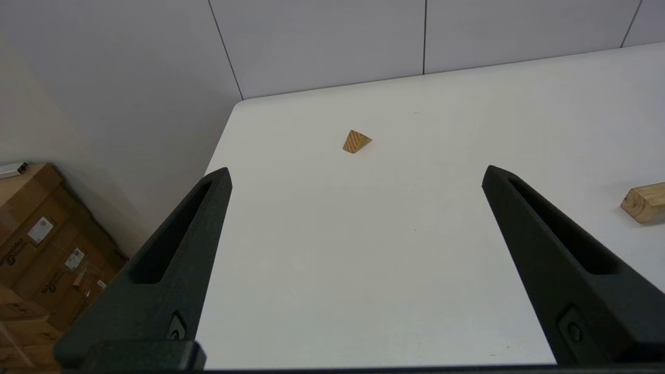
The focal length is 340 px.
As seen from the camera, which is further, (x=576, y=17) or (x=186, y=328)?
(x=576, y=17)

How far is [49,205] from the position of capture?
0.909m

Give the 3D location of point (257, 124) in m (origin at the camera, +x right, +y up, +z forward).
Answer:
(-0.155, 0.130, 0.650)

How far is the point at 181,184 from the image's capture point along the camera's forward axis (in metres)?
0.931

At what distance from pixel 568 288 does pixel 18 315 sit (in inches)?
48.70

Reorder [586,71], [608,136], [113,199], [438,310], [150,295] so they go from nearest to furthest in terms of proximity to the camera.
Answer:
[150,295], [438,310], [608,136], [586,71], [113,199]

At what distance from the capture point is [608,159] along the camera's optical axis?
458mm

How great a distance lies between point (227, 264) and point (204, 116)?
0.496 meters

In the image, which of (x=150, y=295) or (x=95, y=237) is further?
(x=95, y=237)

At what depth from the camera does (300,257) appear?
40.2 cm

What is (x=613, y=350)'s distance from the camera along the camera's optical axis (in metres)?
0.064

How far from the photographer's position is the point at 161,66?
70.9cm

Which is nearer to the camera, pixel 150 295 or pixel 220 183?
pixel 150 295

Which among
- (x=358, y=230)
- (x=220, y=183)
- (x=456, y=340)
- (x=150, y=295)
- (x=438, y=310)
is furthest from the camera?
(x=358, y=230)

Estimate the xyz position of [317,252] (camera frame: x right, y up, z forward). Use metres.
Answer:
(-0.024, -0.073, 0.404)

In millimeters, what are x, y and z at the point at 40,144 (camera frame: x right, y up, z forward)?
(-789, 127, 881)

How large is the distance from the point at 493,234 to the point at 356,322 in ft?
0.626

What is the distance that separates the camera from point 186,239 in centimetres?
8.4

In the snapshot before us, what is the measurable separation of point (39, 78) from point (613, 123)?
3.655ft

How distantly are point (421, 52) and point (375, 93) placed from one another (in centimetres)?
12.9

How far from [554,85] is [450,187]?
13.93 inches

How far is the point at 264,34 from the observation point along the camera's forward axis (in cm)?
66.3

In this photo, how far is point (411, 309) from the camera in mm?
335
